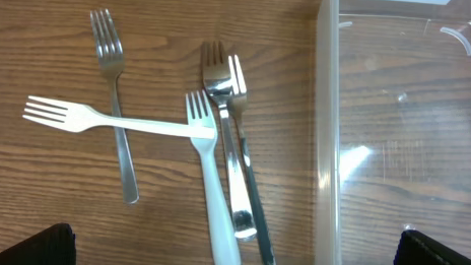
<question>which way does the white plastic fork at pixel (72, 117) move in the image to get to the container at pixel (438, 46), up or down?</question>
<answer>up</answer>
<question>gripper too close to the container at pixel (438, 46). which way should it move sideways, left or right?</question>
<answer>left</answer>
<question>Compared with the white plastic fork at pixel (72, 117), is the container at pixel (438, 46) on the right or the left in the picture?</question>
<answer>right</answer>
